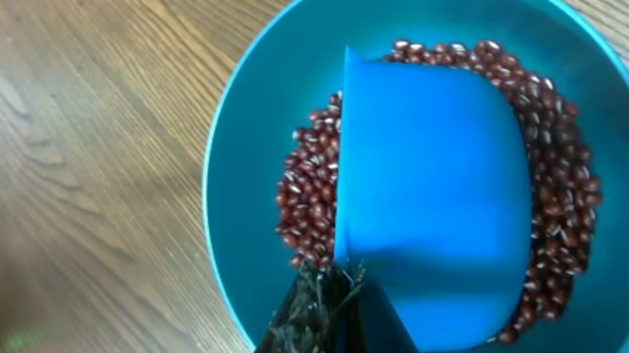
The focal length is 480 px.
Operator: If the robot was trying to centre the bowl at column 430, row 0, did its aim overshoot to the left?
Robot: yes
Operator: To centre the bowl at column 430, row 0 by extending the frame, which side should I extend, left or right?
Robot: right
